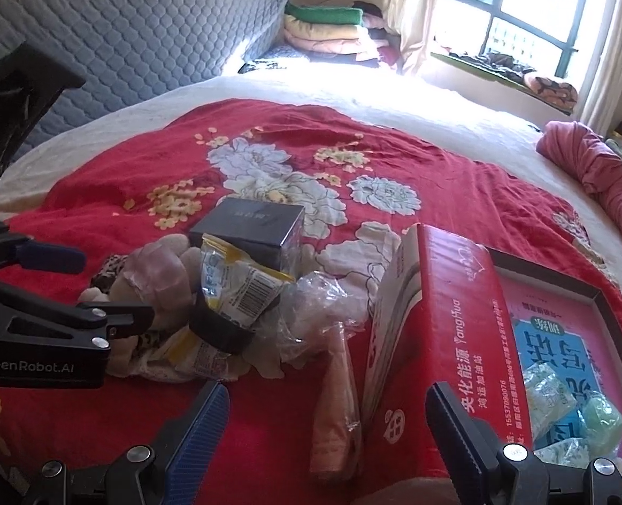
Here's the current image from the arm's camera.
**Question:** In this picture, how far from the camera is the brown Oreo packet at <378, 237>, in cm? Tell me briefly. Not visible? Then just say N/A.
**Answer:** N/A

**Question:** Can you see the red carton?
**Answer:** yep

**Question:** How far does the spot at pixel <427, 96> sit from the spot at pixel <513, 447>, in cm? Tell me briefly.
**Answer:** Around 145.3cm.

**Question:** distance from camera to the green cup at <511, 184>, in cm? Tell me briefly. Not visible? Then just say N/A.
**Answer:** N/A

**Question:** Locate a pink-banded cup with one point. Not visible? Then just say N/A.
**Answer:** N/A

